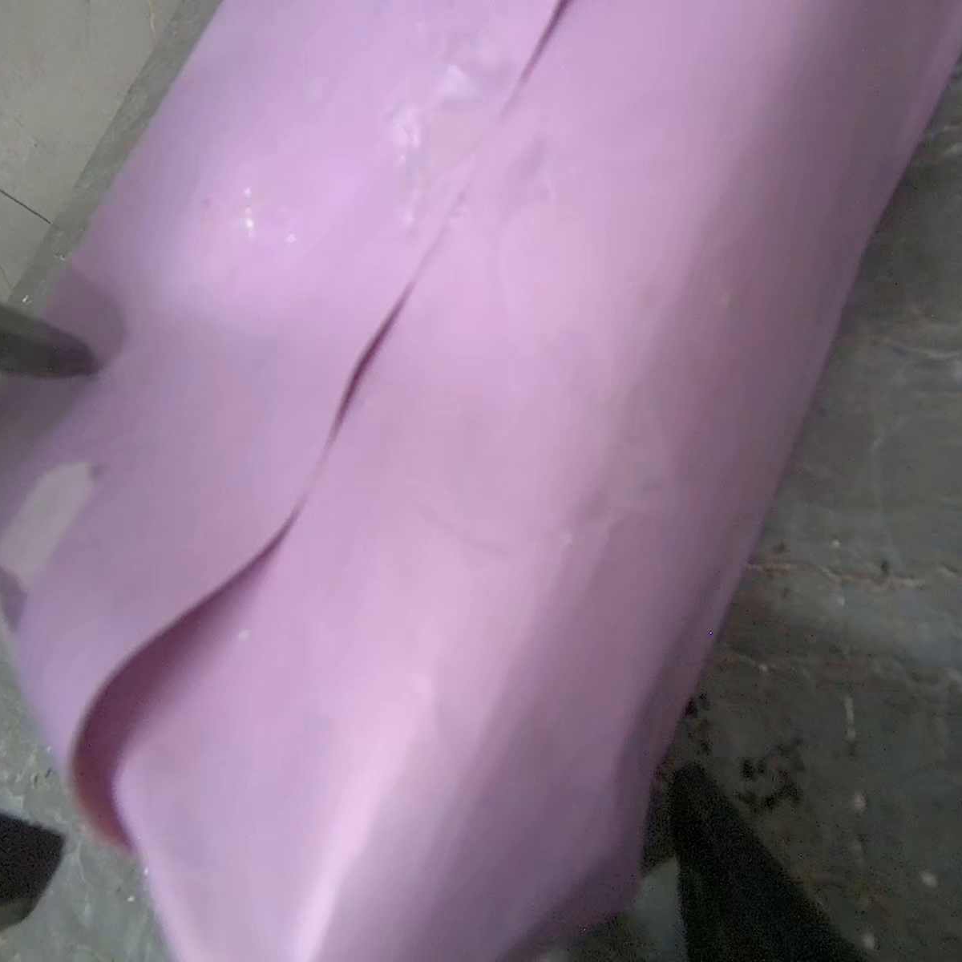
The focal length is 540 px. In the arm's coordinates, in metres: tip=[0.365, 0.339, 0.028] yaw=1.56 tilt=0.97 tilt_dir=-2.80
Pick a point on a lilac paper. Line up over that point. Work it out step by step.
Lilac paper: pixel (466, 262)
Going straight down, the gripper lands at: (561, 783)
Offset right in the image ≈ 0.022 m, ignoring height (the point only appears left of the landing spot because of the viewpoint)
Offset up in the image ≈ 0.052 m
Image right, in the arm's axes = (cos(yaw), sin(yaw)) = (cos(1.56), sin(1.56)) = (0.011, 1.000)
Image up, in the arm's axes = (-sin(yaw), cos(yaw)) = (-1.000, 0.011)
Move = offset right · image right + offset up · image up = 0.022 · (0.011, 1.000) + 0.052 · (-1.000, 0.011) = (-0.052, 0.023) m
Target = tip + move = (0.365, 0.339) + (-0.052, 0.023) = (0.313, 0.362) m
Length of the move = √((-0.052)² + 0.023²) = 0.057 m
Lined up to begin with (within 0.02 m)? 0.057 ≥ 0.02, so no
